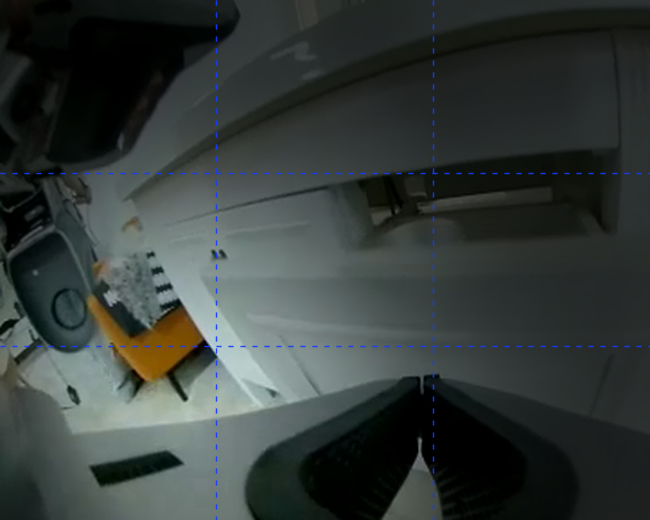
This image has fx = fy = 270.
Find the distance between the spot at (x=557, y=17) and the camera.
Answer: 85 millimeters from the camera.
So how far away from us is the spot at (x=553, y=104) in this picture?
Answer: It's roughly 128 millimeters from the lens.
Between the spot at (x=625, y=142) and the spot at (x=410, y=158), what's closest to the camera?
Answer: the spot at (x=625, y=142)
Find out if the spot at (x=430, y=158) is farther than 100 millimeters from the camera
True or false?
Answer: True.
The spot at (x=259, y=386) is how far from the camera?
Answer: It's roughly 856 millimeters from the lens.
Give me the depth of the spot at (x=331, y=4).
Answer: 722 millimeters, roughly.
